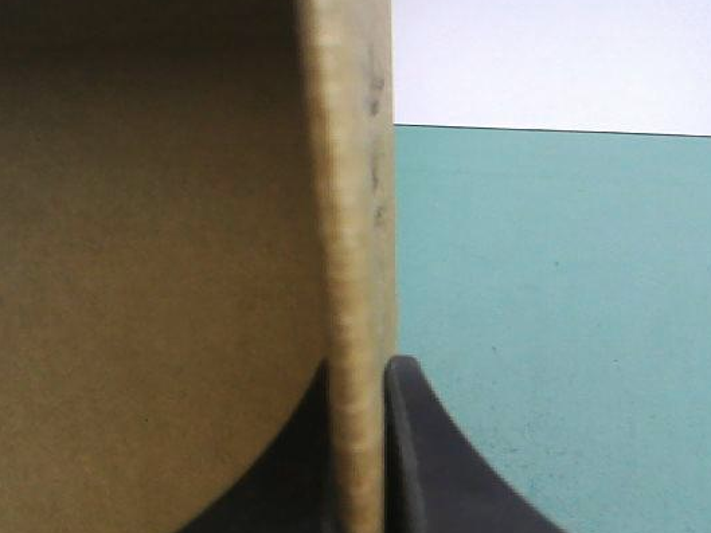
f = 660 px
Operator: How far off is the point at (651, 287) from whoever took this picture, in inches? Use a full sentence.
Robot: The point at (651, 287) has a depth from the camera of 19.1 inches.
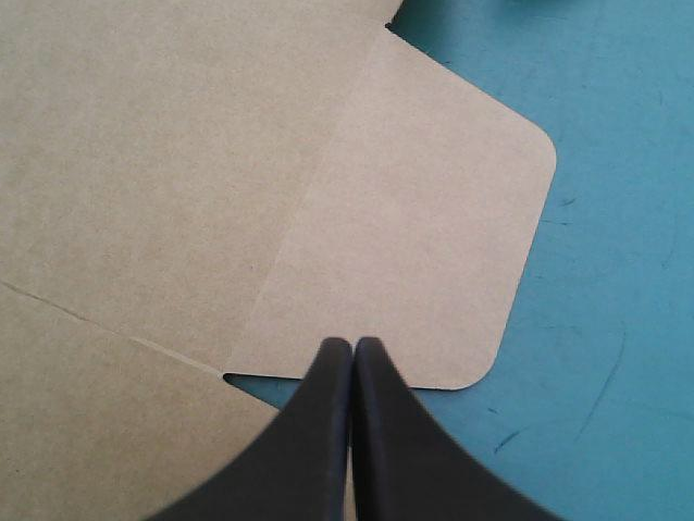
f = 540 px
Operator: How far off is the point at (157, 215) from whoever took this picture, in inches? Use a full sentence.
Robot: The point at (157, 215) has a depth from the camera of 9.6 inches.
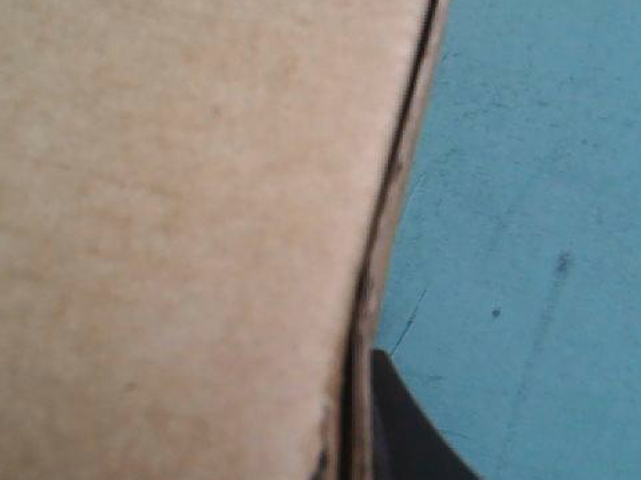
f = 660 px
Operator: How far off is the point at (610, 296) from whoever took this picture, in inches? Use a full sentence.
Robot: The point at (610, 296) has a depth from the camera of 11.3 inches.
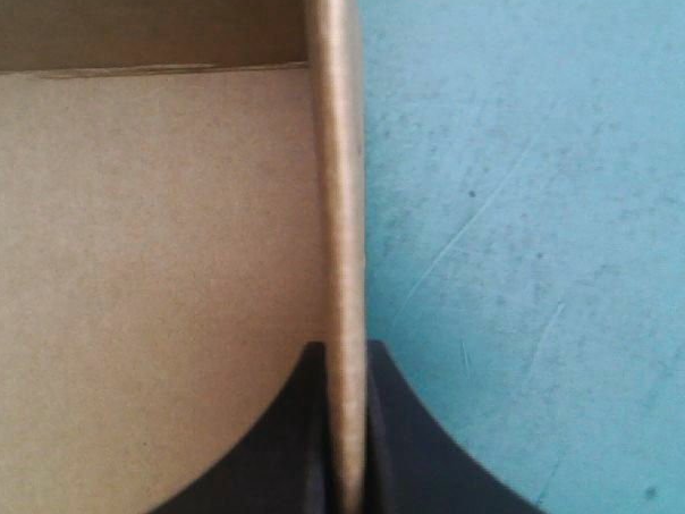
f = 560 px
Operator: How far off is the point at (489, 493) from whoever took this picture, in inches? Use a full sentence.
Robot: The point at (489, 493) has a depth from the camera of 2.7 inches.
